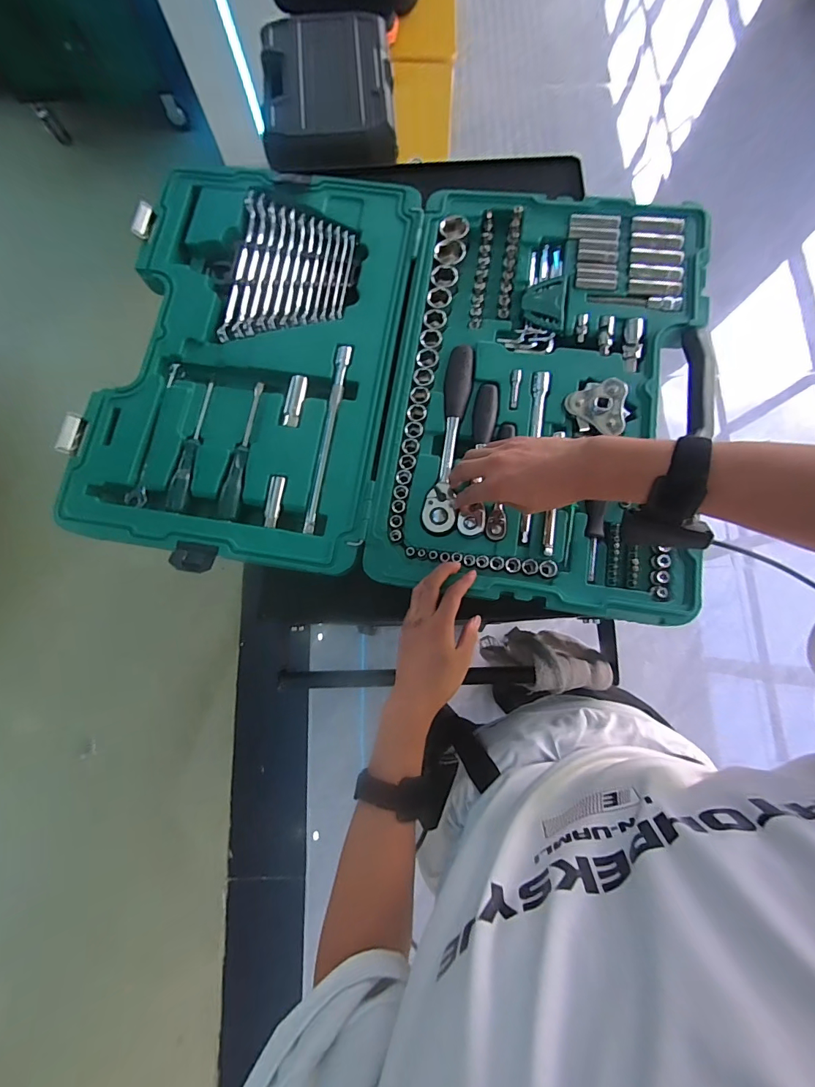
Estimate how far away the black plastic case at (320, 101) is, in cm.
88.6
